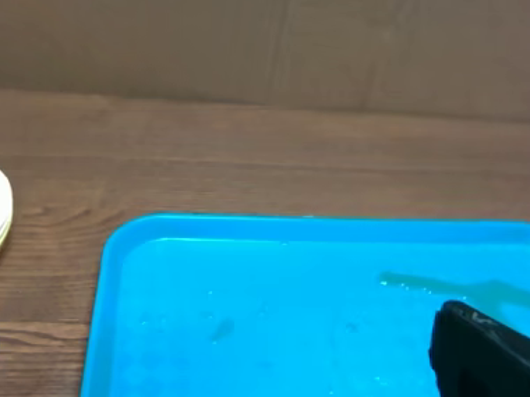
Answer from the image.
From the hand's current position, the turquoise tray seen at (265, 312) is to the right.
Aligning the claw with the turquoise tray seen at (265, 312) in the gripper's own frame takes 36 millimeters right and 157 millimeters down.
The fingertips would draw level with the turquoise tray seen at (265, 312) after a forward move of 162 millimeters.
